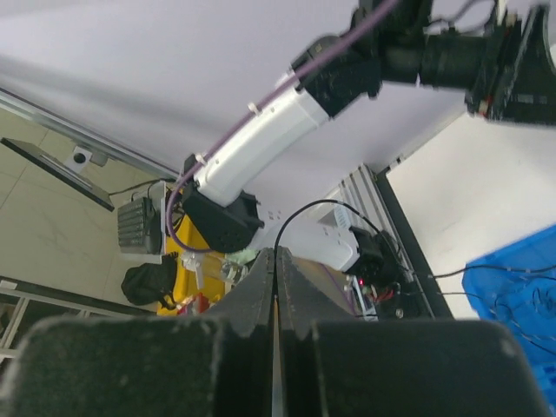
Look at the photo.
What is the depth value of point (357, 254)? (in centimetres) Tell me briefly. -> About 58.3 centimetres.
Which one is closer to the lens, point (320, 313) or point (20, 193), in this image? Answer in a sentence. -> Point (320, 313) is the nearer one.
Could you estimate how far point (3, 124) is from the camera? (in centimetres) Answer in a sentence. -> Its depth is about 219.1 centimetres.
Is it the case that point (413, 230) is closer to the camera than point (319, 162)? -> yes
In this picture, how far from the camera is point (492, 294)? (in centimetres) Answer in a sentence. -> It's about 51.2 centimetres away.
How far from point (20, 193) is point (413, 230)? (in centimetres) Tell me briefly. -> Around 265.8 centimetres.
